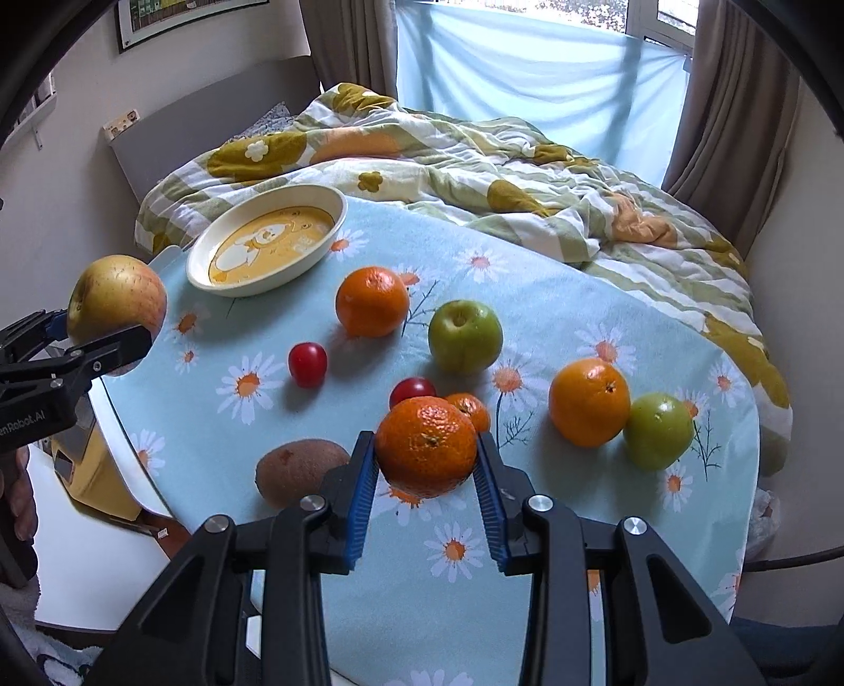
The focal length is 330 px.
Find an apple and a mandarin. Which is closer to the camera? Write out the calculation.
Apple: at (464, 332), depth ≈ 20.4 cm
Mandarin: at (426, 448), depth ≈ 9.7 cm
Compare the depths: 9.7 < 20.4
Closer: mandarin
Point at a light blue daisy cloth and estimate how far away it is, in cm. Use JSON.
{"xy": [426, 610], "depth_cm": 15.0}
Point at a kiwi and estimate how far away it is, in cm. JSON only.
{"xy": [291, 473], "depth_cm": 16.6}
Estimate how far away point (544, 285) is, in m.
0.29
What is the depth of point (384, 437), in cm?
10.4
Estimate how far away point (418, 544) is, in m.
0.17
